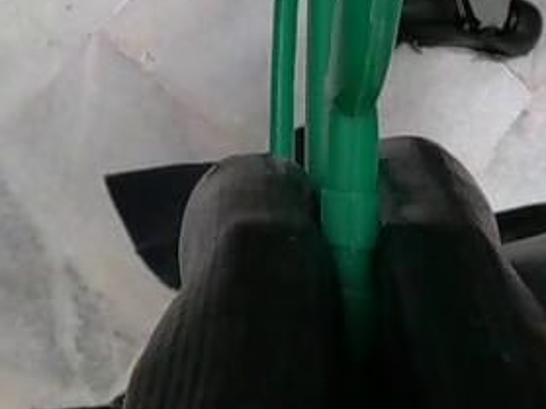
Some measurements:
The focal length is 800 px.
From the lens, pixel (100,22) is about 77 cm away.
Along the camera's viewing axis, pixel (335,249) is 7 cm out.
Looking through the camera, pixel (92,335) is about 79 cm away.
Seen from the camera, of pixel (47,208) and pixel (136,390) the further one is pixel (47,208).
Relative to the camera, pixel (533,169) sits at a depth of 78 cm.
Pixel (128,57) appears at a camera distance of 77 cm.
